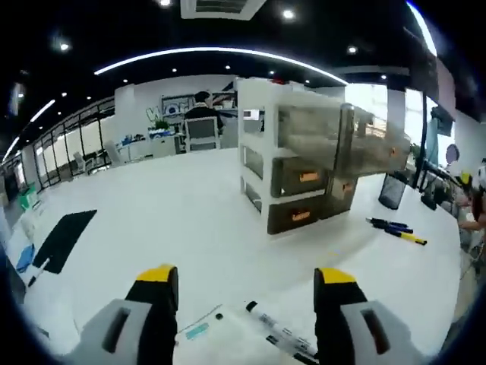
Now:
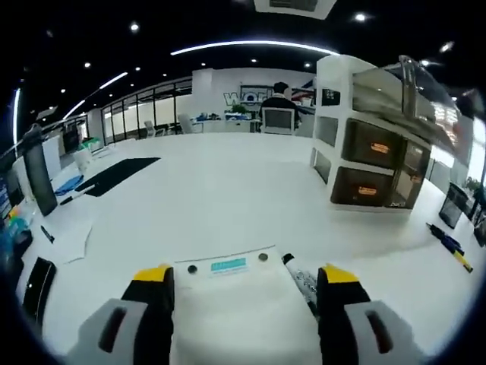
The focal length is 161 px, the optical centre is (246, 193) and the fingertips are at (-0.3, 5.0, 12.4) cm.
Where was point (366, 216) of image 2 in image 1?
[304, 235]
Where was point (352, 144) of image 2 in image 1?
[280, 181]
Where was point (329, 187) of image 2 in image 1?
[263, 220]
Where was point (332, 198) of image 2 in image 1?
[269, 232]
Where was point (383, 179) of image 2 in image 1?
[315, 199]
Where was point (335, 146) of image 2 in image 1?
[263, 181]
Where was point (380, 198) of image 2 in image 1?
[315, 215]
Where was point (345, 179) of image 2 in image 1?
[278, 213]
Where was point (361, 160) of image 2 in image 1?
[291, 192]
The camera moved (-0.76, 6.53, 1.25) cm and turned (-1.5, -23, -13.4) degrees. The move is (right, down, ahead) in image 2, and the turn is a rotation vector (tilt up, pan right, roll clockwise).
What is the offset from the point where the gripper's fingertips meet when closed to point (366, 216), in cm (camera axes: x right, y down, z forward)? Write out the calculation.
Same point in image 1: (304, 235)
Lens distortion: significant, but it mostly cancels in the depth
Corrected for the turn = (304, 235) rotated by (1.5, 23, 13.4) degrees = (378, 265)
Shift in y = 265 - 216 = 49 px
Pixels from centre = 265 - 193 = 72 px
Depth = (focal length * move down - pixels from centre * move ahead) / shift = (161 * 6.53 - 72 * 1.25) / 49 = (1051.33 - 90) / 49 = 961.33 / 49 = 19.6 cm
Right of the camera ~ 18.6 cm
Down from the camera ~ 3.5 cm
Offset = (right, down, depth) - fingertips = (18.6, 3.5, 19.6) - (-0.3, 5.0, 12.4) = (18.9, -1.5, 7.2) cm
Would closing now pinch that exact spot? no
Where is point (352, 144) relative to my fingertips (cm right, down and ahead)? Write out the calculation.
Same point in image 1: (280, 181)
Lens distortion: too large to triangulate
Depth ~ 17.1 cm
Right of the camera ~ 14.1 cm
Down from the camera ~ -6.6 cm
Offset = (right, down, depth) - fingertips = (14.1, -6.6, 17.1) - (-0.3, 5.0, 12.4) = (14.4, -11.6, 4.7) cm
Would closing now pinch that exact spot? no
